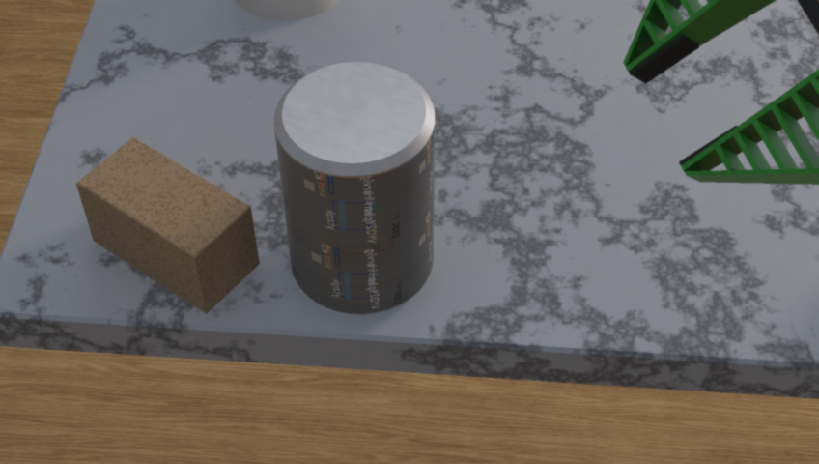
is the box over 4 cm wide
A) No B) Yes
B
Do you know how wide the can is?
A) 7 cm B) 4 cm
A
If you measured the can with a tape, what would you get along its longest side?
A) 6 cm B) 3 cm C) 13 cm
C
